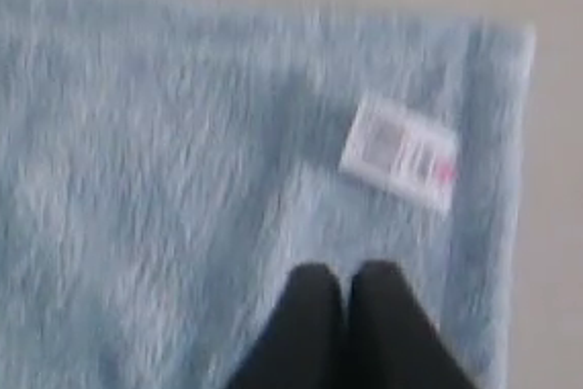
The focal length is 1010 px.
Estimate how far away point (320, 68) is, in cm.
39.2
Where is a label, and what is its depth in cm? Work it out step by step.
Location: (401, 150)
Opposite edges: (351, 131), (455, 173)
Size in the image = √((455 − 351)² + (173 − 131)²) = 112 px
True size ≈ 4.2 cm
Depth = focal length × true size / size in the image = 1010 × 4.2 / 112 = 37.9 cm
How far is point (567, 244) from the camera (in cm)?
36.7
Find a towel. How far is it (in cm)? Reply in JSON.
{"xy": [11, 213], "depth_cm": 36.6}
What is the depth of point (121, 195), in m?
0.37
